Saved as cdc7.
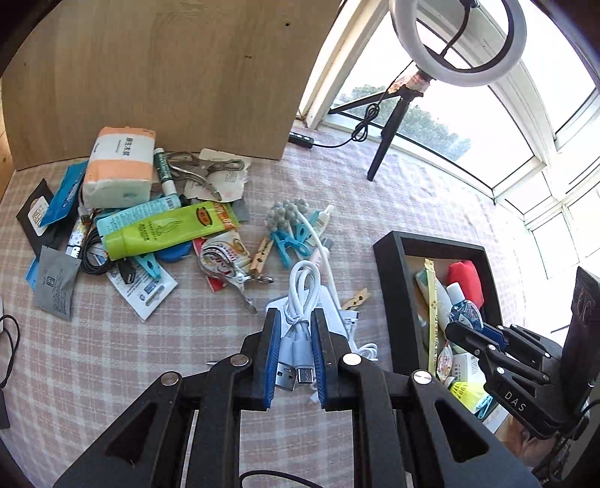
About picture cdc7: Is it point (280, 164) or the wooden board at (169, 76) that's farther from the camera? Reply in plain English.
Point (280, 164) is the more distant one.
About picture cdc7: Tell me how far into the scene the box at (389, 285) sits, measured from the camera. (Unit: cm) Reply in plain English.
Approximately 28.7 centimetres.
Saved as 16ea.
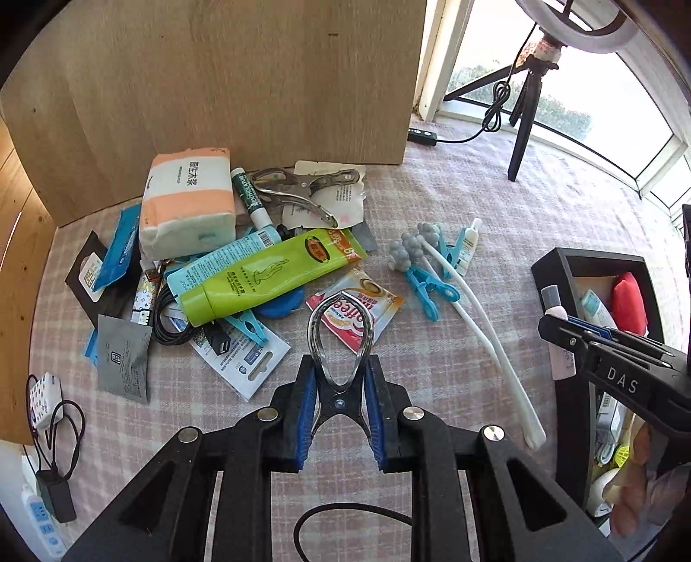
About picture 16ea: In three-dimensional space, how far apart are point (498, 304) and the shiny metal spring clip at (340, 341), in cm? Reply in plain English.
Roughly 15.4 centimetres in a straight line.
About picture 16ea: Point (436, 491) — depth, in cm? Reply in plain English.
Looks like 4.6 centimetres.
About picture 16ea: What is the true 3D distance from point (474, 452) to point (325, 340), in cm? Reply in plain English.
My estimate is 15.3 centimetres.
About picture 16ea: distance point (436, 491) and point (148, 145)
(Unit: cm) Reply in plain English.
Approximately 34.5 centimetres.
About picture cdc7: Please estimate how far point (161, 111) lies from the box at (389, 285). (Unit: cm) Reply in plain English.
Roughly 38.0 centimetres.
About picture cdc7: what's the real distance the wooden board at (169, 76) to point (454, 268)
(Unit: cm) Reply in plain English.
49.6 centimetres
